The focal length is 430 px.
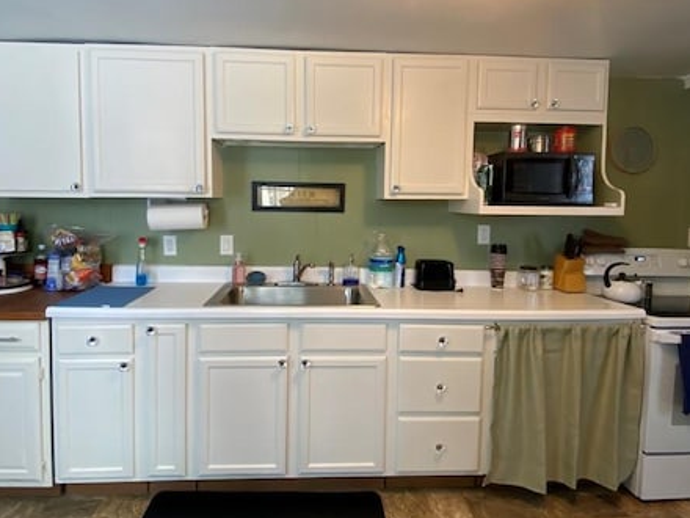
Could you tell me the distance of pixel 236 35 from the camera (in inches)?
78.7

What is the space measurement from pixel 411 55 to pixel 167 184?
57.0 inches

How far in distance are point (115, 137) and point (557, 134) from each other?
2.36m

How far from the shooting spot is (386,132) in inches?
87.9

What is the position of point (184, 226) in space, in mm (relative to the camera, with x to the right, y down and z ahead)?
(-910, -192, 2398)

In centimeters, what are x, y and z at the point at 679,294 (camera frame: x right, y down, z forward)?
(197, 19, 261)

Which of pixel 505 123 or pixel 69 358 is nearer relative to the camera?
pixel 69 358

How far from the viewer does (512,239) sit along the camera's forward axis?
8.85ft

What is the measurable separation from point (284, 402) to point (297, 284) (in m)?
0.69

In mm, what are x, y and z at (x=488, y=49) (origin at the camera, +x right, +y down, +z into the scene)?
(742, -1094, 2162)

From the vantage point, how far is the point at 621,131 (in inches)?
104

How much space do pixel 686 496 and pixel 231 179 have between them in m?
2.83

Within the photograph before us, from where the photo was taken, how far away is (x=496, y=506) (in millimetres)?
2159

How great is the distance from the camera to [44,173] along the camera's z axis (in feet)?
6.96

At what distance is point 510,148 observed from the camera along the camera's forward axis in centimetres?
236

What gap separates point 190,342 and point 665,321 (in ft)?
7.31

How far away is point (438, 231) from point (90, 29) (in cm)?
213

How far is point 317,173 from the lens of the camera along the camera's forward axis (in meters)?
2.54

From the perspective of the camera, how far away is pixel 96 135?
211 centimetres
